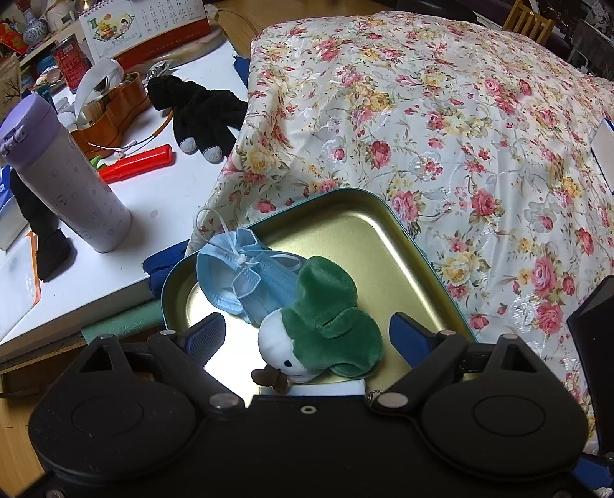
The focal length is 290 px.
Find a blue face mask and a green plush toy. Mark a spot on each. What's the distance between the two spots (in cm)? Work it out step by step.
Blue face mask: pixel (246, 279), depth ≈ 18.3 cm
Green plush toy: pixel (321, 332), depth ≈ 16.4 cm
Difference across the image ≈ 5.6 cm
Depth difference = 18.3 - 16.4 = 1.9 cm
Total distance = √(difference across the image² + depth difference²) = √(5.6² + 1.9²) = 5.9 cm
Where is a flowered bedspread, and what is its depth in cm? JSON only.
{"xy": [463, 123], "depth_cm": 22.2}
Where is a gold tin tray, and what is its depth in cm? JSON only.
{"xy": [348, 227], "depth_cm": 25.0}
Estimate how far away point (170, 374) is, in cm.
6.6
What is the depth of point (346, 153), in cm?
27.6
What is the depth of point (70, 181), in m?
0.175
